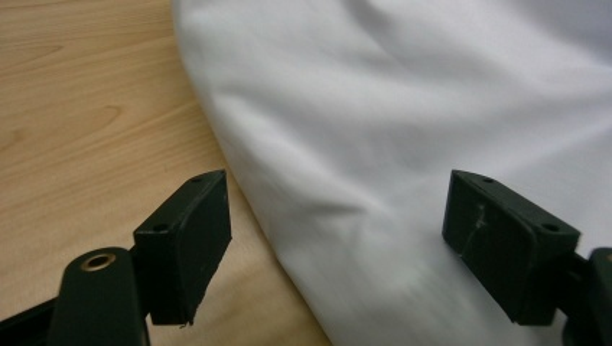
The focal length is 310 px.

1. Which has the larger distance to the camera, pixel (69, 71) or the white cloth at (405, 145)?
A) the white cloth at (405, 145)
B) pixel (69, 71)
B
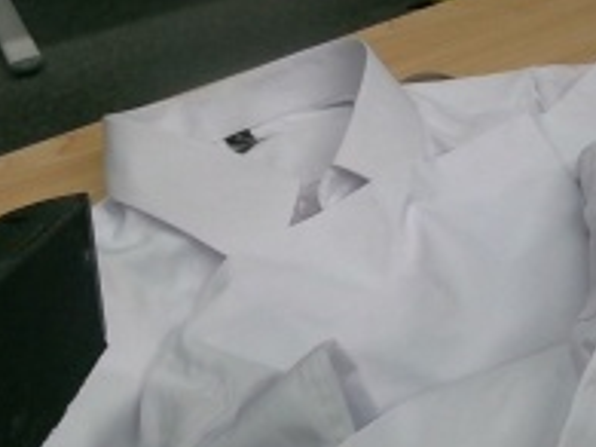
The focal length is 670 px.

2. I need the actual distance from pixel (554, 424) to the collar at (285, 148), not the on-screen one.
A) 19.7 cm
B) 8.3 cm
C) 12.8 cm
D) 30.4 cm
A
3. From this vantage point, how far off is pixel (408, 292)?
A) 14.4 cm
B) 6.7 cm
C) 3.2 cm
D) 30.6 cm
D
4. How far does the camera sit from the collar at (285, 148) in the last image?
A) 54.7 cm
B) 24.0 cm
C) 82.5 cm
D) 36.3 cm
D
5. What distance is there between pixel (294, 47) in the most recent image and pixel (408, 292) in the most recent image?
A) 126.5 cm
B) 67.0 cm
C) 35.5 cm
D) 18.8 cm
A
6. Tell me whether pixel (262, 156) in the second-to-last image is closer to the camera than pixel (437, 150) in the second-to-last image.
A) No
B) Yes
B
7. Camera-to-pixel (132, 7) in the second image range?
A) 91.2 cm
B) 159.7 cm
B
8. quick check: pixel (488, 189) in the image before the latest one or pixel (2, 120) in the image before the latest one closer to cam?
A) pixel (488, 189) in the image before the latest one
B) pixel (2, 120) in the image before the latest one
A
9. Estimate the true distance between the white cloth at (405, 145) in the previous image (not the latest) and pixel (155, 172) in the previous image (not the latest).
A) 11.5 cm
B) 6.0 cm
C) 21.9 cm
A
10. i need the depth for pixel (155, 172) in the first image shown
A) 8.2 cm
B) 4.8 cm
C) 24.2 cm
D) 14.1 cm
D
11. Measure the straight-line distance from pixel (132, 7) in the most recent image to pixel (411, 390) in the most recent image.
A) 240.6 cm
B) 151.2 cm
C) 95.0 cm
B
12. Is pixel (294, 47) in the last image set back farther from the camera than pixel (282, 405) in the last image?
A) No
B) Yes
B
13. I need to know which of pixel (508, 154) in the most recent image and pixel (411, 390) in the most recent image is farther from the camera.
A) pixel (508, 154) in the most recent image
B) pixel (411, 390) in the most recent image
A
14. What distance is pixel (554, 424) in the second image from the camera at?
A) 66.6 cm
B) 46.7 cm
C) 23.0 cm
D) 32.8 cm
C
